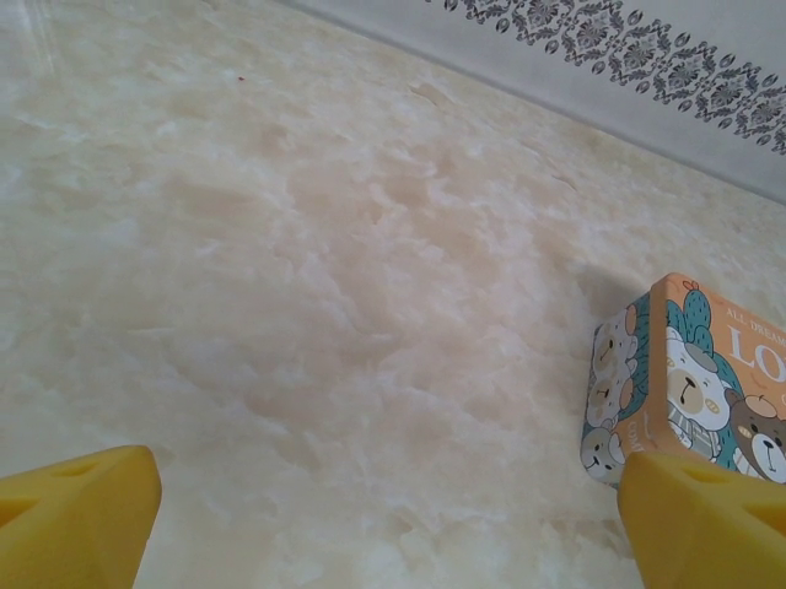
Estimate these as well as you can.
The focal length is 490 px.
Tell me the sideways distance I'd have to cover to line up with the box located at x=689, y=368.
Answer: The left/right gap between the gripper fingers and the box located at x=689, y=368 measures 0.169 meters right.
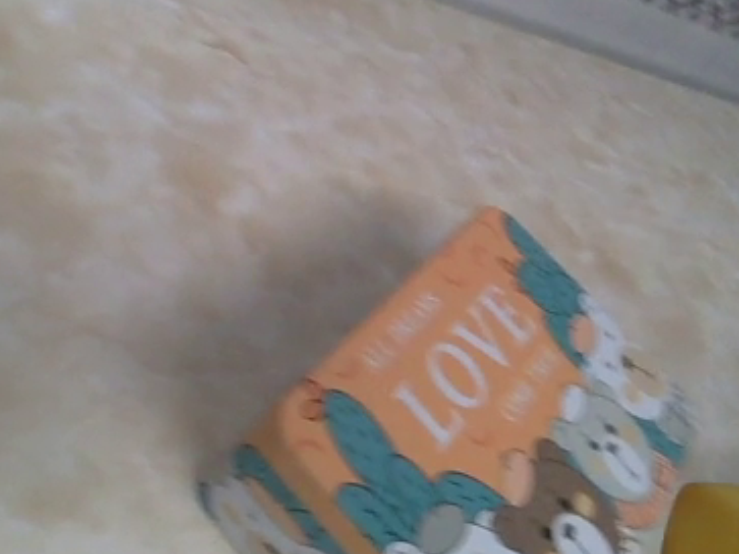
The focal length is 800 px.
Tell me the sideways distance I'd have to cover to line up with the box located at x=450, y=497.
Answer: The left/right gap between the gripper fingers and the box located at x=450, y=497 measures 0.061 meters right.
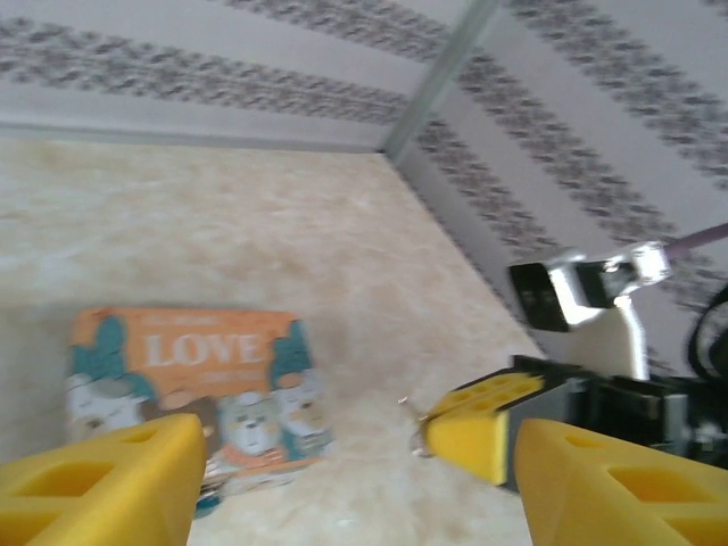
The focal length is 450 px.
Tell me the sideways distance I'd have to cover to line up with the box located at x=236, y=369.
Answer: The left/right gap between the gripper fingers and the box located at x=236, y=369 measures 0.093 meters left.
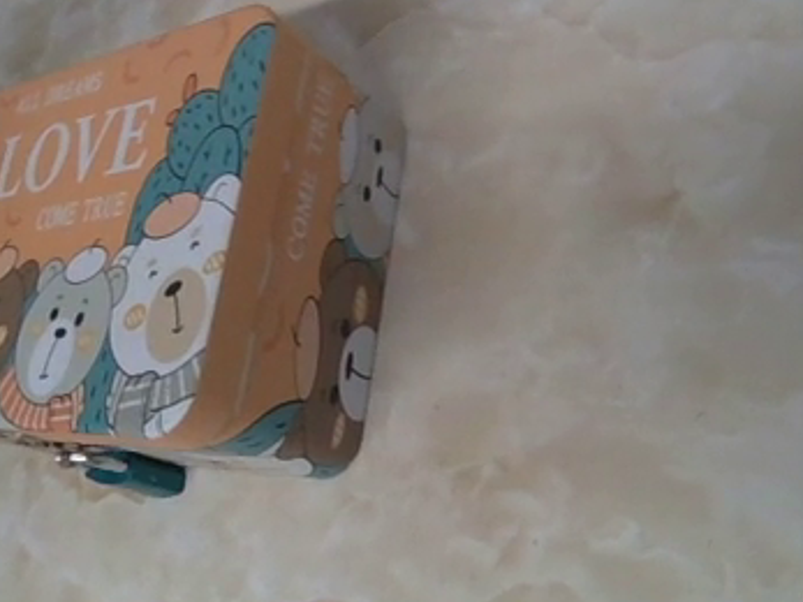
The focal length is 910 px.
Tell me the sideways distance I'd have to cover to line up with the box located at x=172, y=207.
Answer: The left/right gap between the gripper fingers and the box located at x=172, y=207 measures 0.051 meters left.
